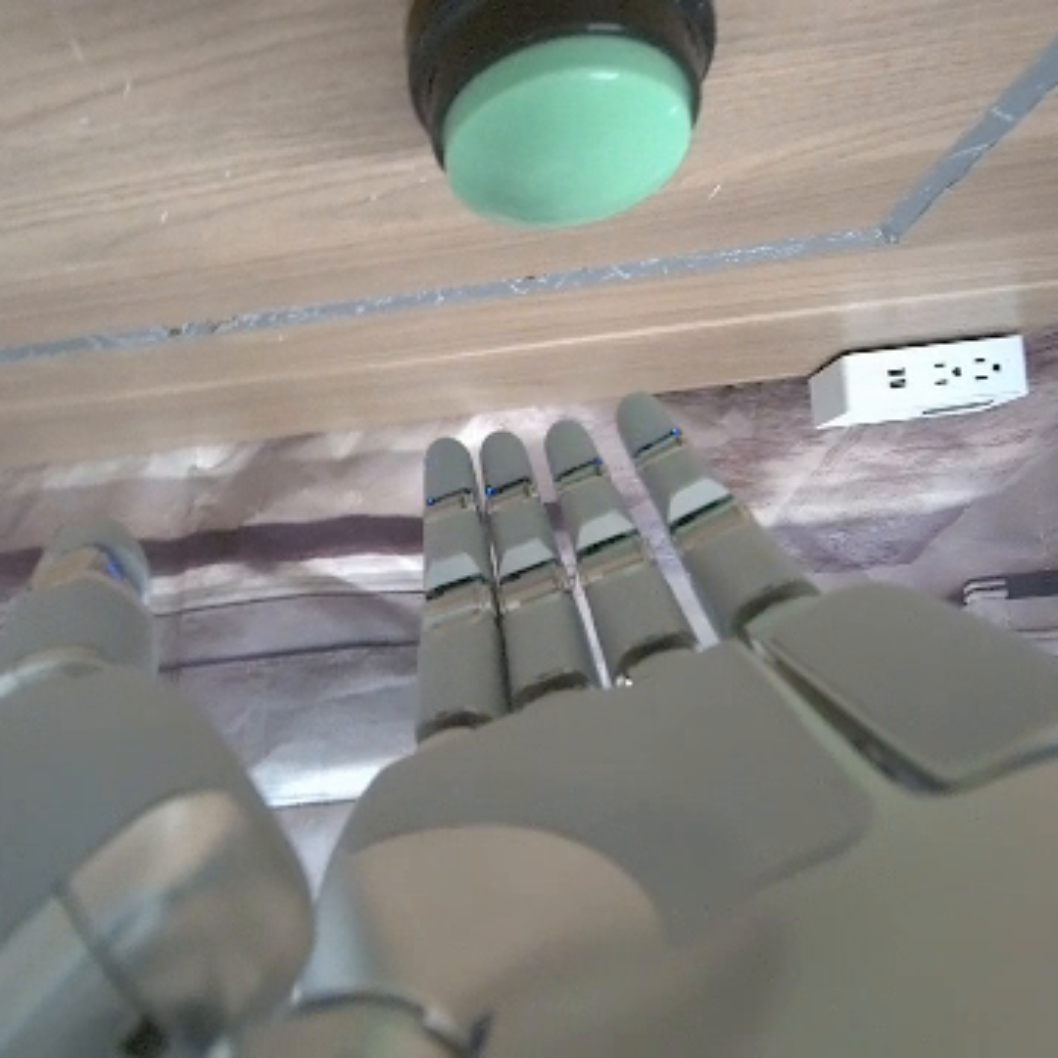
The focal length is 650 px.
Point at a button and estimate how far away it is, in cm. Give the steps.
Position in the image: (565, 119)
Edge pixels: (415, 114), (697, 114)
Apparent size = 697 - 415 = 282 px
Real size ~ 7.4 cm
Distance from the camera = focal length * real size / apparent size = 650 * 7.4 / 282 = 17.1 cm
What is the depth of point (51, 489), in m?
0.638
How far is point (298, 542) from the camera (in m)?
0.608
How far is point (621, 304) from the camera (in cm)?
37.3
